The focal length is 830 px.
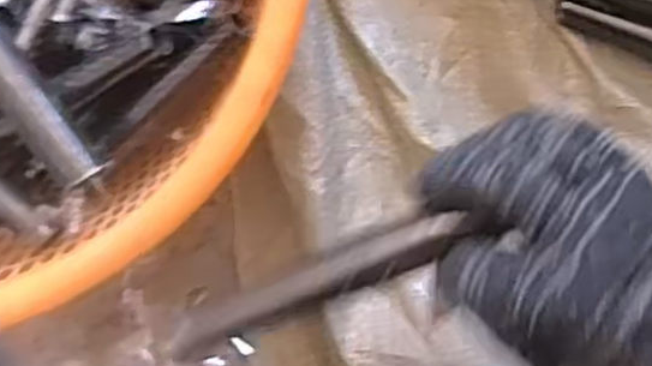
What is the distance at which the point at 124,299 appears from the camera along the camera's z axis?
21.51 inches

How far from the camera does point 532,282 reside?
27.3 centimetres

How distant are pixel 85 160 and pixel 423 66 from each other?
0.640 ft

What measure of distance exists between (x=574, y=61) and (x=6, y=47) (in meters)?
0.312

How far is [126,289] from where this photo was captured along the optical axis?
1.797 ft

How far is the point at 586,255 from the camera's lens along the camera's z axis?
0.884 feet

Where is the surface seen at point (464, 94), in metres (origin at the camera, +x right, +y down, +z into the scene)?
(0.087, -0.056, 0.518)

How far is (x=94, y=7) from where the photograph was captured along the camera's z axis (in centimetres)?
44.6

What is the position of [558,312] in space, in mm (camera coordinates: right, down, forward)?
(75, 42, 265)

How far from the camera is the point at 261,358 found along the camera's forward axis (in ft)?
1.809

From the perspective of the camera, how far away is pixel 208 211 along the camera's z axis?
558mm

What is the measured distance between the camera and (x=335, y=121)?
0.510 metres

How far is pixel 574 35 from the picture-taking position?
508 mm

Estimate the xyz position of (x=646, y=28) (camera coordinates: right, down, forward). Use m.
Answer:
(0.201, -0.097, 0.492)

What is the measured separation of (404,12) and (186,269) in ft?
0.682
